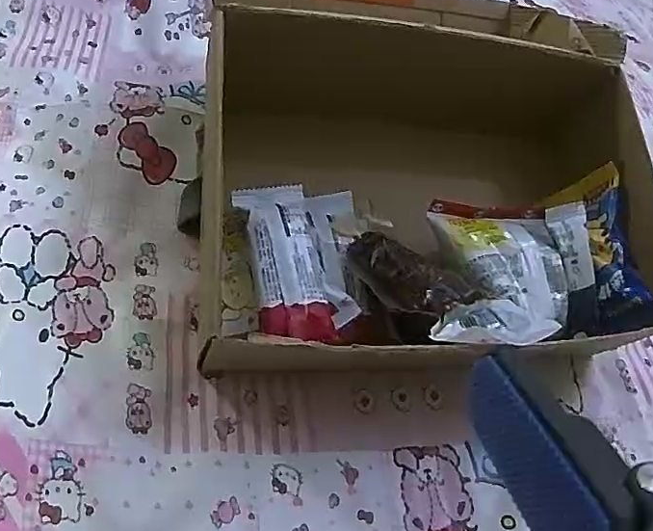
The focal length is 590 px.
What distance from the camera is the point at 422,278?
0.329 metres

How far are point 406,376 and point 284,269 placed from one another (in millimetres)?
107

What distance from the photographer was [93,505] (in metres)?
0.260

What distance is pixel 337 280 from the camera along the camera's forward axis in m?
0.350

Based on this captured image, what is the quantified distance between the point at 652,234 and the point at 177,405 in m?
0.303

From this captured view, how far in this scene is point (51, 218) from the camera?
0.357m

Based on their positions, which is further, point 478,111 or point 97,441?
point 478,111

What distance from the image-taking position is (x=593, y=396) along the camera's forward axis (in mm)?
374

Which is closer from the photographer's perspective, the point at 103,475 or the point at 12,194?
the point at 103,475

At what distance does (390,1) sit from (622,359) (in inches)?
13.76

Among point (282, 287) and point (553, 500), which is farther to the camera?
point (282, 287)

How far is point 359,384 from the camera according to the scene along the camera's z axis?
13.58 inches

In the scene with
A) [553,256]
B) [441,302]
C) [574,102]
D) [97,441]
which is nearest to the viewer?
[97,441]

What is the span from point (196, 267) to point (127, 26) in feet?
0.949

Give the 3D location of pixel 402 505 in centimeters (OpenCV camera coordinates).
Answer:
(4.5, 13.0, 30.4)

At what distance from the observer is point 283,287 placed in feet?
1.008

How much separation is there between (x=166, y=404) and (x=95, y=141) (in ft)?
0.697

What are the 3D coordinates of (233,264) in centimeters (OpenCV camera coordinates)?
(-5.5, 0.0, 34.9)

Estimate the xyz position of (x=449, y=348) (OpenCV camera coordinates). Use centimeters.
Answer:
(5.6, 3.8, 26.6)

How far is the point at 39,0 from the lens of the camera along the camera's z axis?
0.475m

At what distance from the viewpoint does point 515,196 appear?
42.1 cm

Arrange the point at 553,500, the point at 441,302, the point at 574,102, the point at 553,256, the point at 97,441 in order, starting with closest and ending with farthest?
the point at 553,500
the point at 97,441
the point at 441,302
the point at 553,256
the point at 574,102

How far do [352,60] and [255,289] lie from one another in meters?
0.149
